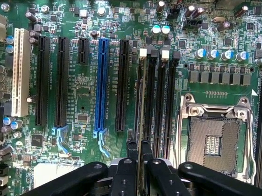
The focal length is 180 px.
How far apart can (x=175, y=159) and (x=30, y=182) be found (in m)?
0.156

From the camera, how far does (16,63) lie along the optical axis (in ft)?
0.558

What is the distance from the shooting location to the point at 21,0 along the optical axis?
18.1 cm

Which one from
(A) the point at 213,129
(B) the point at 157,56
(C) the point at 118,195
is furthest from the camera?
(A) the point at 213,129

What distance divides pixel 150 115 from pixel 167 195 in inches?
4.34

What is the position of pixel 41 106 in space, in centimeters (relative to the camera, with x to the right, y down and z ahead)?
(-8.9, 0.9, 18.0)

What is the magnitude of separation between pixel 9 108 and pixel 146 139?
0.475 feet

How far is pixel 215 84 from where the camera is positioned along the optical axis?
7.36 inches

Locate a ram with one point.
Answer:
[142, 117]

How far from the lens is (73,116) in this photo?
188mm

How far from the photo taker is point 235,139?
0.189 metres

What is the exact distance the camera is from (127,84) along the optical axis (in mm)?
185

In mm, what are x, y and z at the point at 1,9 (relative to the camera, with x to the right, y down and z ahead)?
(-134, -91, 182)

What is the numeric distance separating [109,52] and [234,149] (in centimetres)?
16.0

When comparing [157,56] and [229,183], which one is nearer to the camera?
[229,183]

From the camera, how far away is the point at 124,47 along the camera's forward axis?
0.586ft

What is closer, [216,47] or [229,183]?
[229,183]

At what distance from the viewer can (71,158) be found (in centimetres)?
19.0
